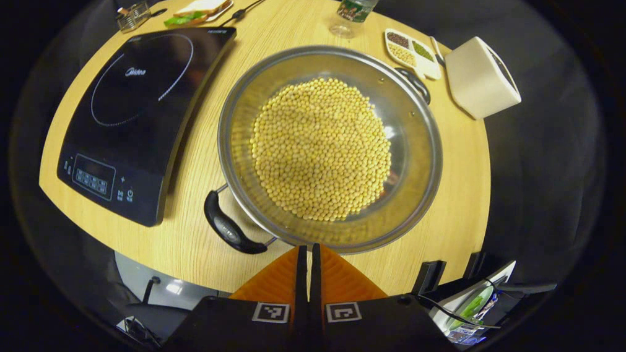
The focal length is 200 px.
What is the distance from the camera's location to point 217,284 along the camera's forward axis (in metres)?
0.207

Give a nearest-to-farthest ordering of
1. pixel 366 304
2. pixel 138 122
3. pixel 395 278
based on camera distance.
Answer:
pixel 366 304, pixel 138 122, pixel 395 278

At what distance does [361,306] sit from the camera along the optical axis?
0.063 metres

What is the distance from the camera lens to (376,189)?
258 mm

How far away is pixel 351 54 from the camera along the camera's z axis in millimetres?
220

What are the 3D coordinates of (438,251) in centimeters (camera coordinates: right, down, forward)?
(23.0, 16.1, 28.7)

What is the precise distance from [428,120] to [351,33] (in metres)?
0.253

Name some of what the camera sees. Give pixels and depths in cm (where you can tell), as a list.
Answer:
- white box (479, 78)
- small glass container (132, 16)
- steel pot (421, 143): 23.9 cm
- sandwich plate (201, 8)
- water bottle (359, 0)
- wooden table (256, 44): 26.3 cm

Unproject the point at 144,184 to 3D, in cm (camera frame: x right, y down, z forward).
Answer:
(-19.2, 1.5, 16.6)

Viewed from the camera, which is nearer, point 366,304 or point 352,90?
point 366,304

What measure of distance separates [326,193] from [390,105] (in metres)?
0.172

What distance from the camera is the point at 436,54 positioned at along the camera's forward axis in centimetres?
38.0

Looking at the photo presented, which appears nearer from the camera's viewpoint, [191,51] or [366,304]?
[366,304]

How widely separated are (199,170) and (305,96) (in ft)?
0.594

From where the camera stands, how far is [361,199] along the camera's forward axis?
0.831 feet

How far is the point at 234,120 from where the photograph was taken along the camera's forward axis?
0.194 metres

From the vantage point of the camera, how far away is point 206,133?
229 millimetres

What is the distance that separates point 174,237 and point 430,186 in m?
0.337
